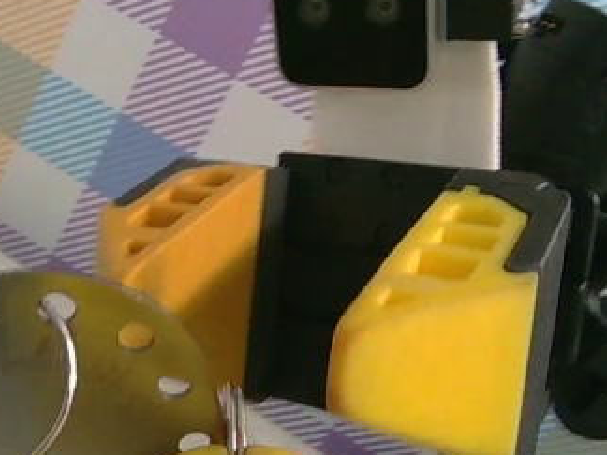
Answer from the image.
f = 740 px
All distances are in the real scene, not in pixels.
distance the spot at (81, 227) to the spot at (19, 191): 3.1 inches
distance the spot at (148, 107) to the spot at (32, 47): 5.4 inches
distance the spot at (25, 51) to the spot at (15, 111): 2.5 inches
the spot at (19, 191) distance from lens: 30.3 inches
